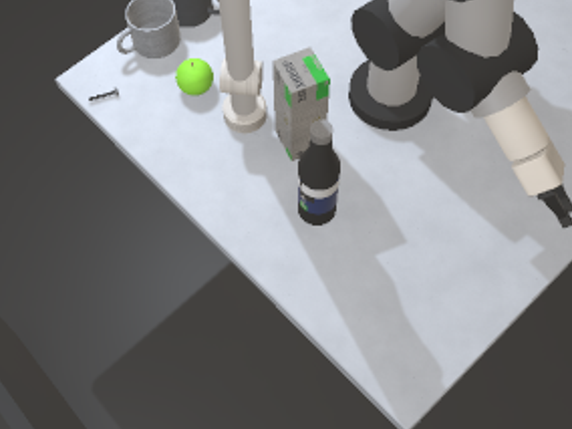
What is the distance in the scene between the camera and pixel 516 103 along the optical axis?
3.409 feet

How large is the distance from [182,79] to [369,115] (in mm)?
320

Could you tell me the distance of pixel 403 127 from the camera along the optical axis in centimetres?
127.9

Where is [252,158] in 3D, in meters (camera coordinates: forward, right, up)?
(1.264, -0.056, 0.094)

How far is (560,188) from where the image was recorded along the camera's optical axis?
3.665 ft

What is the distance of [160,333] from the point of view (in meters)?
1.905

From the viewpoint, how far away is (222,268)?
198.2 cm

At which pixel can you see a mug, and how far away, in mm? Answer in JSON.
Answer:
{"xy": [152, 17], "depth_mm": 1383}

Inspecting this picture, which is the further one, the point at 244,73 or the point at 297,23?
the point at 297,23

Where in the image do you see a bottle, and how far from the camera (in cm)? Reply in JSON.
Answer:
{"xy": [319, 176], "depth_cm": 107.7}

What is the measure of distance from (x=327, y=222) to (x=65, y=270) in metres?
1.012

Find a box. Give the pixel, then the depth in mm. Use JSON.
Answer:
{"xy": [299, 99], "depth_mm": 1111}

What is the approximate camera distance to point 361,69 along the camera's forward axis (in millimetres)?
1301

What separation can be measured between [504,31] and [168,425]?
1.229 metres

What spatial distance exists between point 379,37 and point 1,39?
5.416ft

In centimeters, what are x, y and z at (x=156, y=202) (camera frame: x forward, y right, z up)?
(206.8, -35.7, 3.3)

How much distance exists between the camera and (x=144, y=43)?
1323 millimetres

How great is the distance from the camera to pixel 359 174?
1.250 metres
